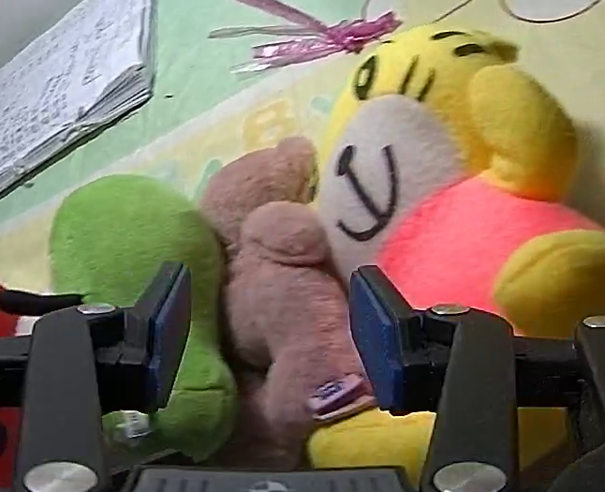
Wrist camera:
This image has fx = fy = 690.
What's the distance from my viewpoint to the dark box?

I don't see the dark box anywhere in the frame.

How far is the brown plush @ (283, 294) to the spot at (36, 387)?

About 18.9cm.

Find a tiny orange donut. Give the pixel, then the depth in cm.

I can't find the tiny orange donut in this picture.

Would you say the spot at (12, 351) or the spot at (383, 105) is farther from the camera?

The spot at (383, 105), I'd say.

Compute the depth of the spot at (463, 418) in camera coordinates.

It's about 7.4cm away.

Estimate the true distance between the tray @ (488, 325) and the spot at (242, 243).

I'd need a view that shows the tray, and this one doesn't.

